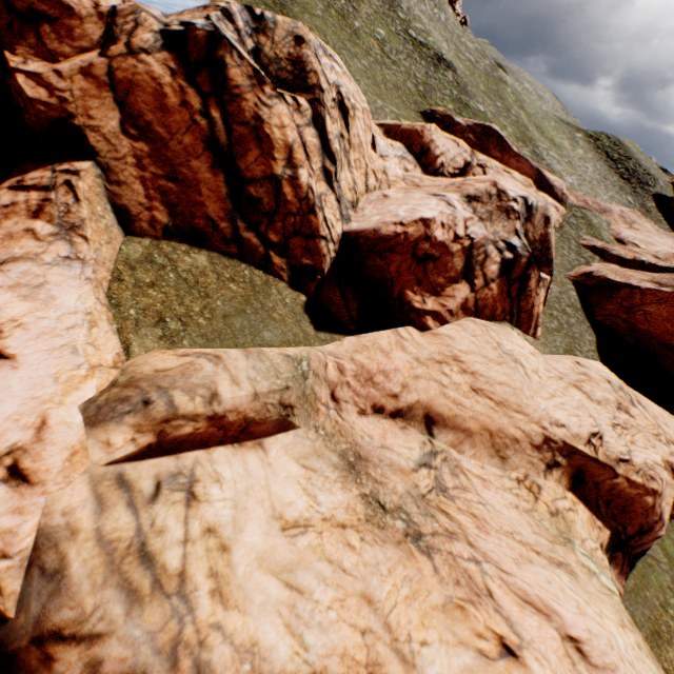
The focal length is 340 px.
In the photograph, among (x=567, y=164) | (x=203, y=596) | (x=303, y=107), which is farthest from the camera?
(x=567, y=164)

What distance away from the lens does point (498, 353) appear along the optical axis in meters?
16.1

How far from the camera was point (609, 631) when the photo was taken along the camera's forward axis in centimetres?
788

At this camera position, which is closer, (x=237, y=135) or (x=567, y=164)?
(x=237, y=135)

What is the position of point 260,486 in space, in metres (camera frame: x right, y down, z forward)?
(-2.20, 4.30, 9.72)

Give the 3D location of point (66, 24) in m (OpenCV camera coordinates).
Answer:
(-10.45, -12.07, 13.03)

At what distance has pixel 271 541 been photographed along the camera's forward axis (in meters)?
8.55

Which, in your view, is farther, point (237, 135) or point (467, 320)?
point (467, 320)

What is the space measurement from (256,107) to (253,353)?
418 inches

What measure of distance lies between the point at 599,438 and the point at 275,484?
14.0m

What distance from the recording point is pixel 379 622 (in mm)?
7594

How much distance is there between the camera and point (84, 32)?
1315 cm

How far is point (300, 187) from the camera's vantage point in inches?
603

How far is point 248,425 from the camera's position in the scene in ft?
33.6

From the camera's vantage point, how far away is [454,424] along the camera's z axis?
13.7 metres

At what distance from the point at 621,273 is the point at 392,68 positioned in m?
31.0

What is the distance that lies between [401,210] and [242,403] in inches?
472

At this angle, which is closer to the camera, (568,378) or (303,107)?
(303,107)

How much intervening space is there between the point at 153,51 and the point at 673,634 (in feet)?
105

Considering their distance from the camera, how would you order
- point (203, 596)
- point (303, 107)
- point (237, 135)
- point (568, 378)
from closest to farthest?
point (203, 596)
point (237, 135)
point (303, 107)
point (568, 378)

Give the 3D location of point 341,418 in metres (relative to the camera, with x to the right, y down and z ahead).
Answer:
(0.18, 3.11, 12.85)

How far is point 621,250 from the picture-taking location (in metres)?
32.7

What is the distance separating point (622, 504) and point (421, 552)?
10.6 meters
